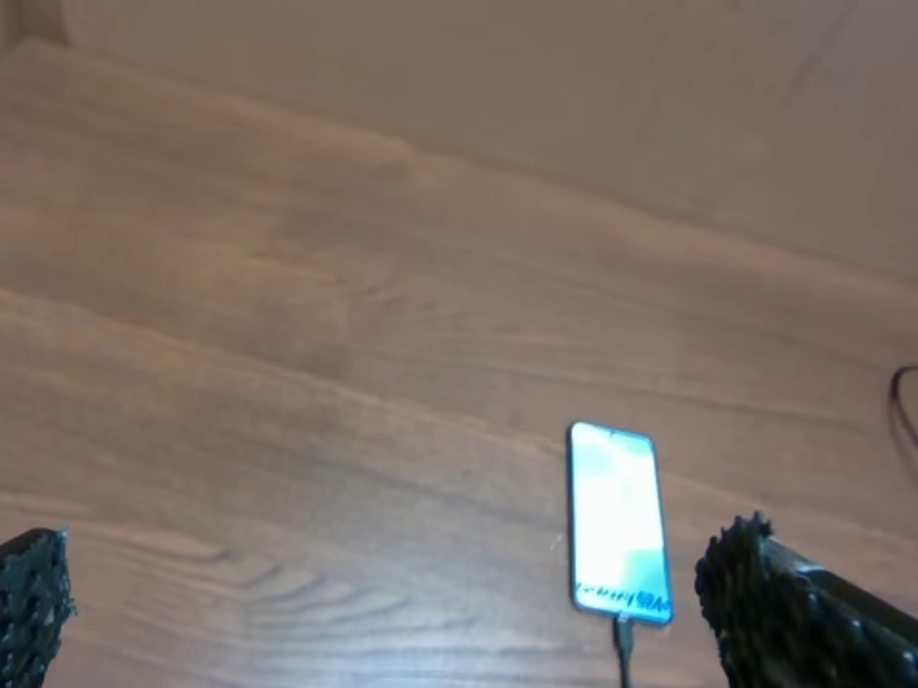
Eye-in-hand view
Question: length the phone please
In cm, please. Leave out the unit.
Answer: 15.3

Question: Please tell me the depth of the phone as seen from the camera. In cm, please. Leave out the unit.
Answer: 47.6

